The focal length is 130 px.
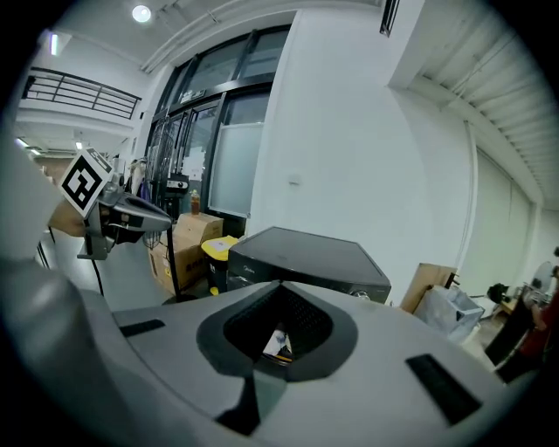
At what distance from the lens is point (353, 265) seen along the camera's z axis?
46.1 cm

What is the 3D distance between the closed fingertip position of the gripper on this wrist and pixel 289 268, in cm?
31.1

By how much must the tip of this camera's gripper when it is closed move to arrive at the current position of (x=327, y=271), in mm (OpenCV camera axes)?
(155, 120, 294)

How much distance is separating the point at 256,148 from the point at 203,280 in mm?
1696

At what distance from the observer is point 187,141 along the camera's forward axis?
1.811 m

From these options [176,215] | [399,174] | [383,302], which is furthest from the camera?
[176,215]

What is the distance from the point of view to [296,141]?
3.458 ft

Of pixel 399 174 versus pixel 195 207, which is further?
pixel 195 207

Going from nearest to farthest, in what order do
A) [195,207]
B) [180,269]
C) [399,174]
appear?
[399,174] → [180,269] → [195,207]

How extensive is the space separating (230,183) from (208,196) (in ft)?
1.383

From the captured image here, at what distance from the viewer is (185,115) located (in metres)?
1.756

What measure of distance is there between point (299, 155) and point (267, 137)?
35.1cm

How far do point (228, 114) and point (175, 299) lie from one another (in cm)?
241.5

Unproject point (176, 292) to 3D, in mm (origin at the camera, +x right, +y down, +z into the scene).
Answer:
(-824, 578, 787)

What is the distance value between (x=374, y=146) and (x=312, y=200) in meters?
0.707

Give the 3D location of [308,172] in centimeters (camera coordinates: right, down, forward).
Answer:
(21.9, -39.0, 106.0)

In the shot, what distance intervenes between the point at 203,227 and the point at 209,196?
69.9cm

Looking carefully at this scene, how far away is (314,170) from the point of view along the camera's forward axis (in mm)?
1045

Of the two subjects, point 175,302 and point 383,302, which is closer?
point 383,302

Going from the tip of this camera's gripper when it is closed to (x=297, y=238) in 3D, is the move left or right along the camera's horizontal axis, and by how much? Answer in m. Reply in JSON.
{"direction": "right", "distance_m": 0.090}

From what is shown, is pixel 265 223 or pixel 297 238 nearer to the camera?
pixel 297 238

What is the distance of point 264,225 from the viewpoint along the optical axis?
121.0 centimetres

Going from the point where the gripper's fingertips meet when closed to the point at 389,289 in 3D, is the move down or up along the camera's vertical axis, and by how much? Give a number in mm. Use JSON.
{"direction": "down", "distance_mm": 171}

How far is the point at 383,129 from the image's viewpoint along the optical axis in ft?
2.738

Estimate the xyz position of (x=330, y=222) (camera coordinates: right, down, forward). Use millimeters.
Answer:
(398, 27, 1058)

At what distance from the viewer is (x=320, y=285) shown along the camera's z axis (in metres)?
0.368
